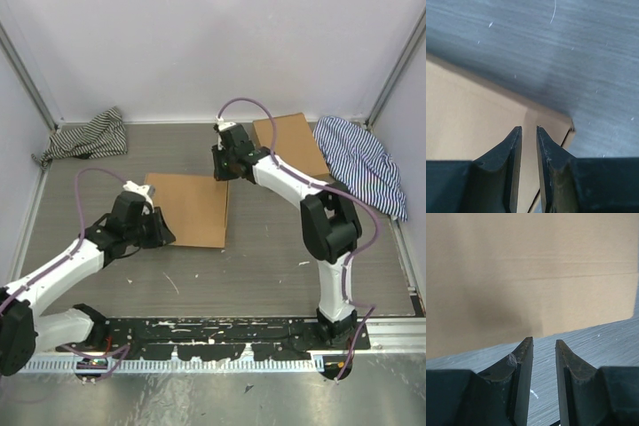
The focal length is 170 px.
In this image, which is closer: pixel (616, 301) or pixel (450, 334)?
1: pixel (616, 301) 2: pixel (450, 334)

2

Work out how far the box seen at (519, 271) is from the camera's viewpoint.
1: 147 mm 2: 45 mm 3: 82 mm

1

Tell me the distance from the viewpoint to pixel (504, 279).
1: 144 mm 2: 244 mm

1

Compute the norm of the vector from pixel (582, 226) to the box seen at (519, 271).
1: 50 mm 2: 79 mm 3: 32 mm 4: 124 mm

2

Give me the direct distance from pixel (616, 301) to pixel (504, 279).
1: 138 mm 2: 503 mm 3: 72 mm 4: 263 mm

1

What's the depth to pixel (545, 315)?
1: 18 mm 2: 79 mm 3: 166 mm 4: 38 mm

3

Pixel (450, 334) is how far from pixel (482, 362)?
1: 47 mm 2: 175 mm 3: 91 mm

3

